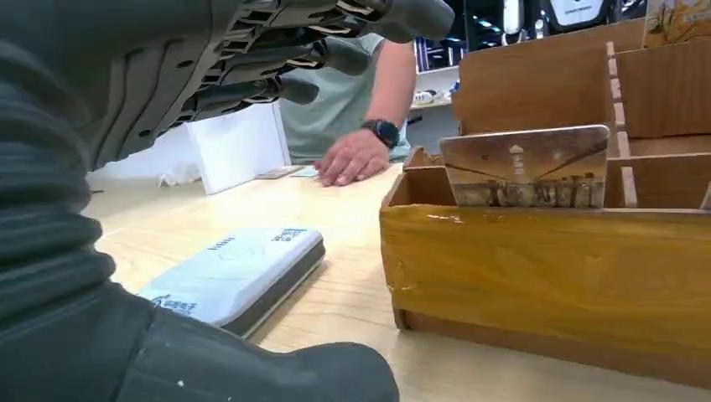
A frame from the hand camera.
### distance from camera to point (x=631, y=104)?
About 0.219 metres

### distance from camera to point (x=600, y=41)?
About 0.236 metres

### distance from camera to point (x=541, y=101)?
About 0.264 metres

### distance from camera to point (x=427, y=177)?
About 0.191 metres

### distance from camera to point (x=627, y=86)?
About 0.216 metres

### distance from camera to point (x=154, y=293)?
About 0.235 metres

